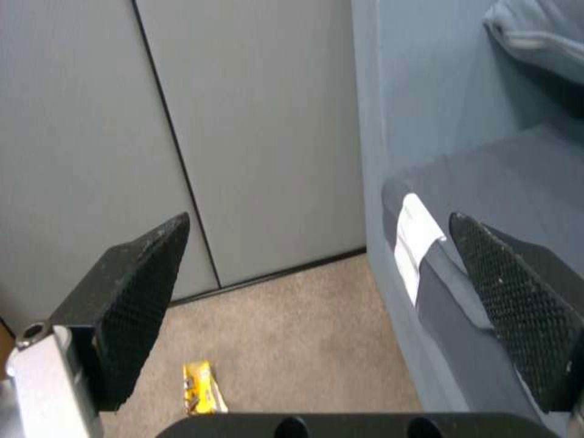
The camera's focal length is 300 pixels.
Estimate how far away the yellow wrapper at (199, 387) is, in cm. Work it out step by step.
Actual size: about 7.0 cm
Edge pixels: (183, 389), (218, 386)
Size in the image = sqrt((218 - 183)^2 + (389 - 386)^2) = 35 px
Depth = focal length * actual size / size in the image = 300 * 7.0 / 35 = 60.0 cm
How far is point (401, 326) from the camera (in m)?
0.590
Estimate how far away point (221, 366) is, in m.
0.668
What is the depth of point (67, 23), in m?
0.533
